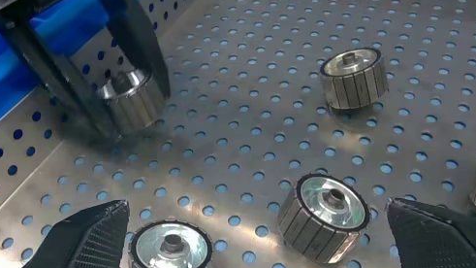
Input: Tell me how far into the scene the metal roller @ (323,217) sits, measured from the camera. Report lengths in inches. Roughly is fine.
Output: 7
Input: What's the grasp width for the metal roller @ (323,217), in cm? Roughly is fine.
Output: 4
